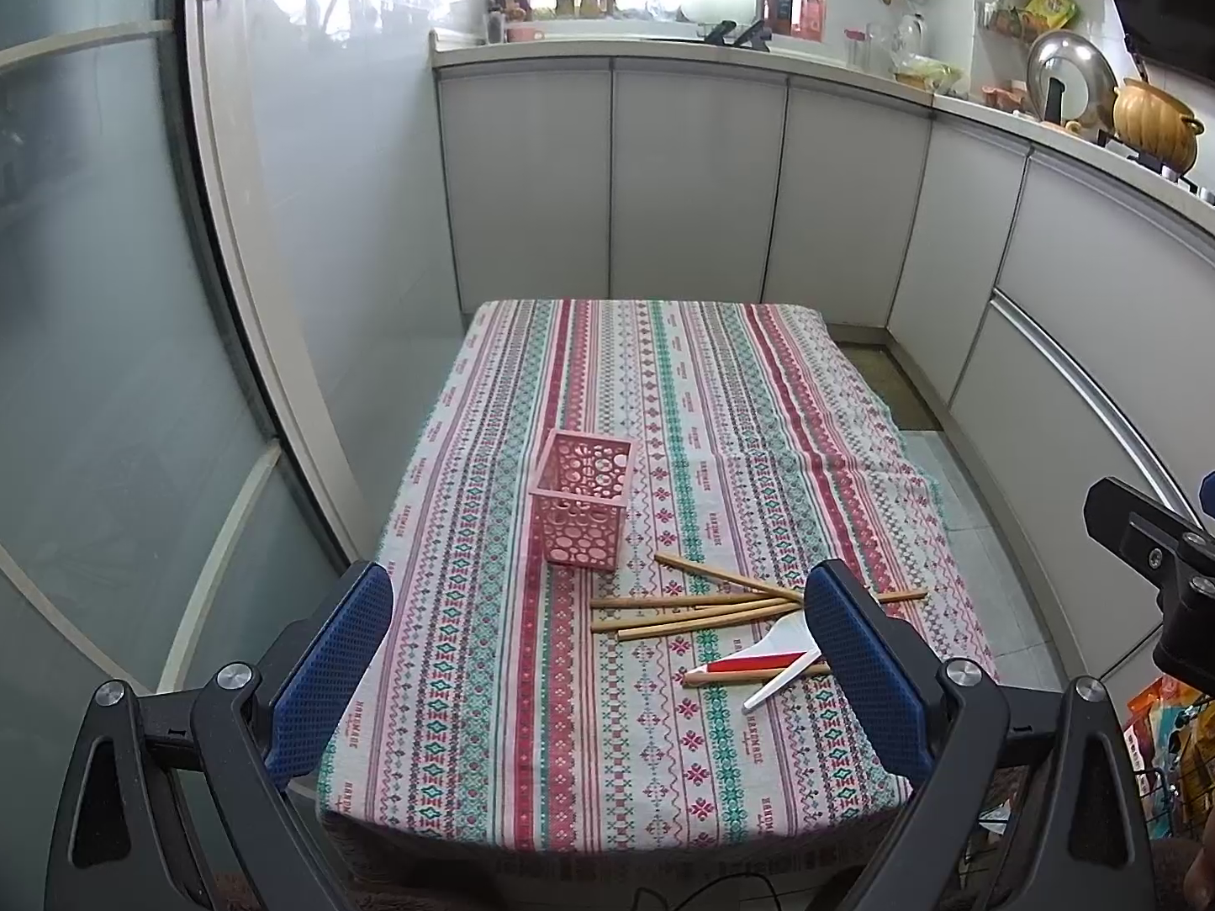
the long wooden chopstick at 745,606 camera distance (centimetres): 42.5
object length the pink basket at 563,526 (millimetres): 122
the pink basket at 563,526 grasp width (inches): 3.0
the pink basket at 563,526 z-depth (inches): 17.0
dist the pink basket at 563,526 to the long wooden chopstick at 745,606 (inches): 6.9
